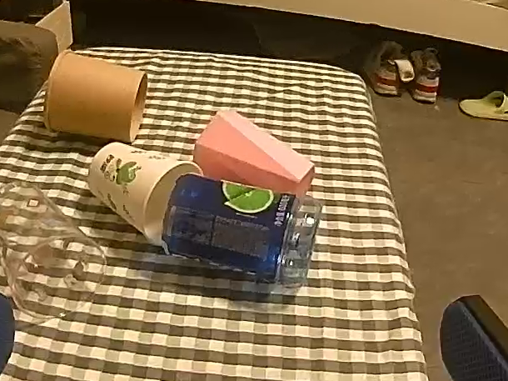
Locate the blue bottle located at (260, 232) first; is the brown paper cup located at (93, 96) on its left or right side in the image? left
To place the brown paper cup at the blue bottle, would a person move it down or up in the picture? down
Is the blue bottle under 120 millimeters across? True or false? True.
